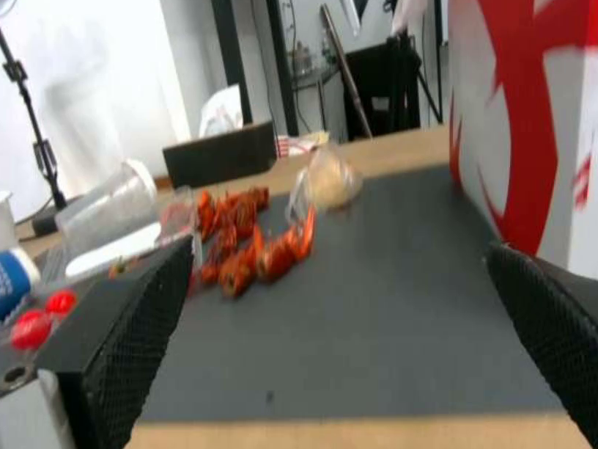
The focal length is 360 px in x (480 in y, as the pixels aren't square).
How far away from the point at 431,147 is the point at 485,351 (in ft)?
1.484

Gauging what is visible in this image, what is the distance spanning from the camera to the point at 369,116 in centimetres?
265.7

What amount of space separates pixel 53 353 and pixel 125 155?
91.6 cm

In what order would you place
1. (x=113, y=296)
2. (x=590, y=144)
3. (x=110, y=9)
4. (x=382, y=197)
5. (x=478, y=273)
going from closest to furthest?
(x=113, y=296) → (x=590, y=144) → (x=478, y=273) → (x=382, y=197) → (x=110, y=9)

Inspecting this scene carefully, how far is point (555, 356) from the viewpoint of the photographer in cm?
8.8

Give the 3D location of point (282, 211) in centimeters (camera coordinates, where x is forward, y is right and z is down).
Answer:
(54.1, -2.5, -1.4)

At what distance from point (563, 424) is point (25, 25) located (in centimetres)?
116.5

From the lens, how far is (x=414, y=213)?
42.2cm

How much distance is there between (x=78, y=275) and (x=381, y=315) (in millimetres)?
388

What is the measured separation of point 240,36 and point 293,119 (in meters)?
0.454

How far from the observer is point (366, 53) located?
2.543m

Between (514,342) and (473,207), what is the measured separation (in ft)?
0.629

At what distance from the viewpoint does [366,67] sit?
2.569 metres

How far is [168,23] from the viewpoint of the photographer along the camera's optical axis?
830mm

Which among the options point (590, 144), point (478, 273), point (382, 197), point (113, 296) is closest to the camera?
point (113, 296)

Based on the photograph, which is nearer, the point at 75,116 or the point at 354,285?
the point at 354,285

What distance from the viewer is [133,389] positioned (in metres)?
0.082

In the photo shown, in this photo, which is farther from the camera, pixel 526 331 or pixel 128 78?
pixel 128 78

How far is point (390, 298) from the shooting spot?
0.297 metres

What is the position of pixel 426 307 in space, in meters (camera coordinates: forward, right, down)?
(0.278, 0.102, 0.049)

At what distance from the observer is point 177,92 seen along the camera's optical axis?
850mm

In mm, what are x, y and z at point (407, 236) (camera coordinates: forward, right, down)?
(378, 117, 10)

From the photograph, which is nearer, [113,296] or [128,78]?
[113,296]
